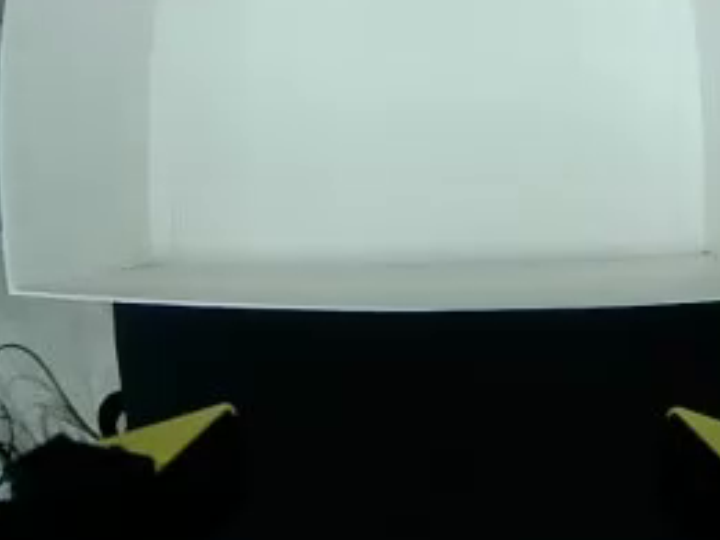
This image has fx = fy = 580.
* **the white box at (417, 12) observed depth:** 33.2 cm.
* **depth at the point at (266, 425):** 38.2 cm.
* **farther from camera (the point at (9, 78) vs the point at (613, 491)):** The point at (613, 491).
